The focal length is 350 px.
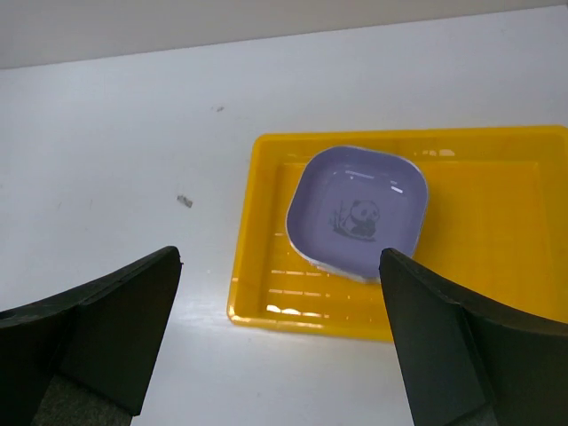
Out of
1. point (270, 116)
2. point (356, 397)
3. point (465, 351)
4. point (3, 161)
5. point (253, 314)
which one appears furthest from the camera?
point (3, 161)

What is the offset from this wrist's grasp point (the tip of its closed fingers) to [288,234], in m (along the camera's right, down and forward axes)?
(0.002, 0.008, 0.247)

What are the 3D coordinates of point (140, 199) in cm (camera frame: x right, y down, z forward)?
(-24.0, -1.8, 55.2)

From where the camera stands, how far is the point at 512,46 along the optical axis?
0.496 metres

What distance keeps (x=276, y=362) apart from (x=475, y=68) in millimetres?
487

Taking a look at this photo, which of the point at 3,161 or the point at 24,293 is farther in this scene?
the point at 3,161

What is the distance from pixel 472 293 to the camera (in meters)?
0.093

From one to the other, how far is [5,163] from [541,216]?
879mm

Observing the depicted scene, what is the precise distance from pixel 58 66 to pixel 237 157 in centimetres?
49.5

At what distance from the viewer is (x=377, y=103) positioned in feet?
1.682

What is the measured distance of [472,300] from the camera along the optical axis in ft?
0.286

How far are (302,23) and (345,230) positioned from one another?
1.223 feet

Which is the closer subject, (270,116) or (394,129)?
(394,129)

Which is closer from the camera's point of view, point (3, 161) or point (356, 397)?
point (356, 397)

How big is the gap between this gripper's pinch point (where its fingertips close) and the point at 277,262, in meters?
0.318

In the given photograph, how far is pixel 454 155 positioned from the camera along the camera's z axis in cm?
44.2

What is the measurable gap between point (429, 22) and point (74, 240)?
2.172 feet

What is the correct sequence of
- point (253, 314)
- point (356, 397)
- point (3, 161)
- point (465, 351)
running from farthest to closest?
point (3, 161) → point (253, 314) → point (356, 397) → point (465, 351)

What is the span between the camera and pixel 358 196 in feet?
1.389

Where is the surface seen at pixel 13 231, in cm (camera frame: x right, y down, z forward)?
(-47.7, 3.6, 59.1)

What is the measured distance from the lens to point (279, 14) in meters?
0.562

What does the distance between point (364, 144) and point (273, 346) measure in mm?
277

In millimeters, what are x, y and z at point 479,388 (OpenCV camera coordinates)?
(38, 36, 70)

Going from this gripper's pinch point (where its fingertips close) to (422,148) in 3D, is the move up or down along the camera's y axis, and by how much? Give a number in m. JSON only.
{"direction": "up", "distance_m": 0.097}

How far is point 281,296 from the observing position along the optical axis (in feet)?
1.462

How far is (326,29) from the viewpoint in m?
0.582

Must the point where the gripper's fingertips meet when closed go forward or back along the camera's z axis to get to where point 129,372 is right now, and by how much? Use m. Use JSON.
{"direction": "back", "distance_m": 0.045}
